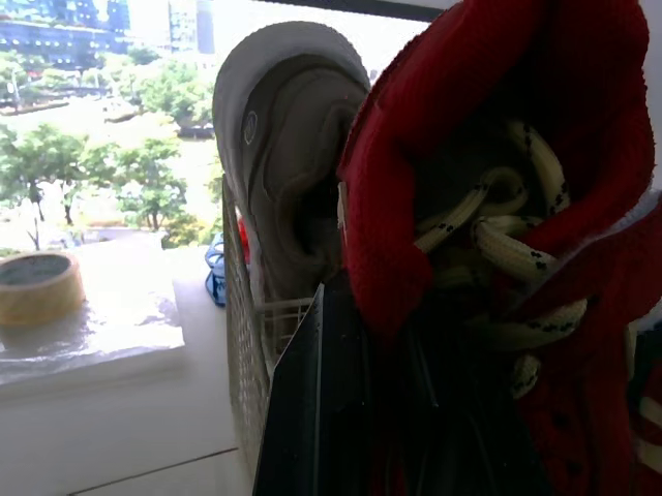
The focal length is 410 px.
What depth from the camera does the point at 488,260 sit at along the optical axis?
73mm

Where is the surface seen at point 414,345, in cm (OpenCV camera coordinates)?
(1.2, 1.4, 6.1)

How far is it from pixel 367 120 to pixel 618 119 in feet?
0.14

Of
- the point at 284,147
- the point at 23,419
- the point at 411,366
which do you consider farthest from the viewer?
the point at 23,419

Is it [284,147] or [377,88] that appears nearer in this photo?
[377,88]

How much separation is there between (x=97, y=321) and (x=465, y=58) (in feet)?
1.73

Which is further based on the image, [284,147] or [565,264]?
[284,147]

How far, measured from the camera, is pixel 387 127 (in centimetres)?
6.5

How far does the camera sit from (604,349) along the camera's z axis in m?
0.08

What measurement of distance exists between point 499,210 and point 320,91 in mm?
127

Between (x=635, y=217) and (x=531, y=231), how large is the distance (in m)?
0.01

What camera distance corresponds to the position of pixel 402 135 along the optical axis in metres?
0.06

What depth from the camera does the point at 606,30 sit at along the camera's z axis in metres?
0.06

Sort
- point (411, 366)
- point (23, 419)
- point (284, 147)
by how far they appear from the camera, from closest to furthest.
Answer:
point (411, 366), point (284, 147), point (23, 419)

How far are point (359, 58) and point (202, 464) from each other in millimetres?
323

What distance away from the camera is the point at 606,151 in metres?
0.07

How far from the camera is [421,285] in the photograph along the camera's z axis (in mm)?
64

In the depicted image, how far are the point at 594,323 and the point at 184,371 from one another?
418 mm

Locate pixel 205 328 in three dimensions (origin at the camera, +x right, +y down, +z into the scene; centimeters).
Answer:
(-14.9, 9.4, 48.5)

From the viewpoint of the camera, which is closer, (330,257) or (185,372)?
(330,257)

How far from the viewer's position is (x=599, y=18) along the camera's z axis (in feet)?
0.20

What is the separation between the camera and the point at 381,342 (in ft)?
0.22

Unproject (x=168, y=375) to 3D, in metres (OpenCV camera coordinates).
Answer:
(-0.166, 0.129, 0.414)
